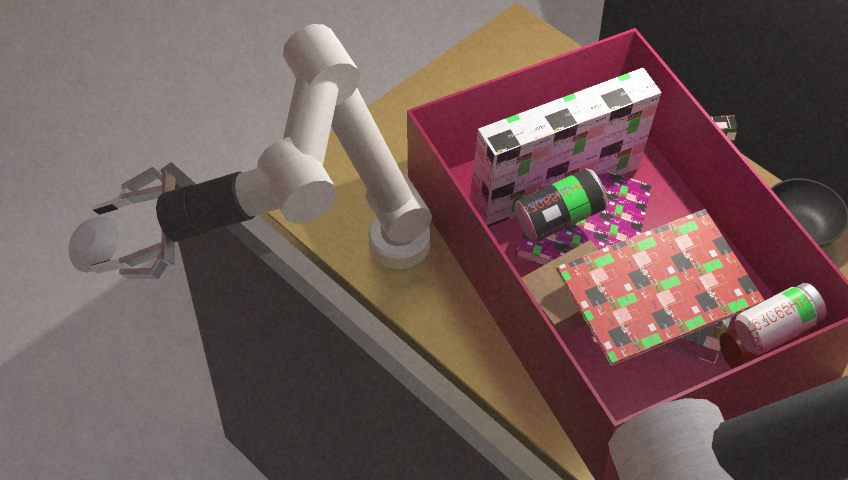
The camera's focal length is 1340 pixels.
Operator: Find the depth of the book at x=658, y=286.
Robot: About 1.86m
Operator: Find the depth of the can at x=561, y=205.
Robot: About 1.91m
Operator: Find the depth of the spot at pixel x=521, y=355.
Robot: About 1.92m
Operator: Find the depth of the bowl at x=814, y=208.
Robot: About 2.10m
Operator: Find the depth of the spot at pixel x=257, y=77.
Robot: About 3.18m
Operator: Find the depth of the spot at pixel x=775, y=316.
Robot: About 1.81m
Operator: Is the spot at pixel x=280, y=302 at a shallower depth than the spot at pixel x=257, y=479? Return a boolean.
Robot: True
Operator: Tell me the distance between the camera and the spot at pixel x=538, y=275.
Robot: About 1.92m
